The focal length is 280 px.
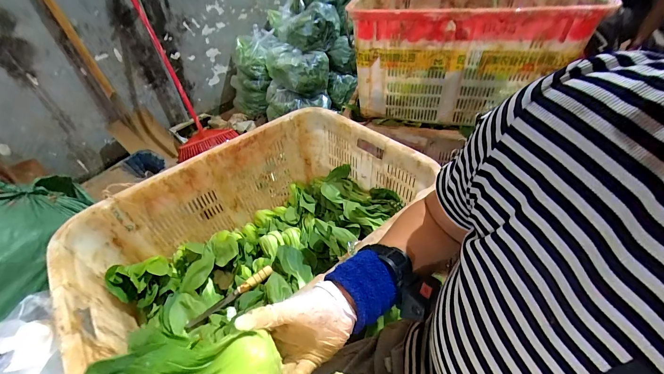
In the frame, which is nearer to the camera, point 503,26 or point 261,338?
point 261,338

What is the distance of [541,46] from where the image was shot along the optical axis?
74.3 centimetres

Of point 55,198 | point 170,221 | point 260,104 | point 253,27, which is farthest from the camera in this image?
point 260,104

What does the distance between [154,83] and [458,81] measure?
143.3 cm

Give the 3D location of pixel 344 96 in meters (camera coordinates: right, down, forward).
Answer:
(0.067, -0.489, 1.529)

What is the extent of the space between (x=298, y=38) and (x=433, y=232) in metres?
1.313

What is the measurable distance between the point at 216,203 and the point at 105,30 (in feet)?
3.580

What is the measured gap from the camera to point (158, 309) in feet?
2.008

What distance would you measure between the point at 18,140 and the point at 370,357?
1.599 m

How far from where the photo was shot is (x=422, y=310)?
1.029ft

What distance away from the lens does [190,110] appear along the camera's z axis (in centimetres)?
149.8

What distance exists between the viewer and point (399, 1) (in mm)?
1057

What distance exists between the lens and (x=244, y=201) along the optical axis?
832 mm

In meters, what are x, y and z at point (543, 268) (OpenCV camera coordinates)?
(0.147, 0.056, 0.197)

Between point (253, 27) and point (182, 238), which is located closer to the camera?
point (182, 238)

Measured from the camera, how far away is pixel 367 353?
443mm

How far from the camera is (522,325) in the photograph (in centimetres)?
20.5

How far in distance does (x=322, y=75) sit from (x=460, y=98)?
73.8 cm

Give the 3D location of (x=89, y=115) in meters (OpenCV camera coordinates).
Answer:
(-1.113, -0.328, 1.302)

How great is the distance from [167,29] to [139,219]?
3.978 ft

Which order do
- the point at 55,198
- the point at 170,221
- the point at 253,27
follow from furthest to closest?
1. the point at 253,27
2. the point at 55,198
3. the point at 170,221

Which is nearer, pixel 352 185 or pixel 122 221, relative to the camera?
pixel 122 221

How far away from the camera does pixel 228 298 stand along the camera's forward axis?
62.2 cm
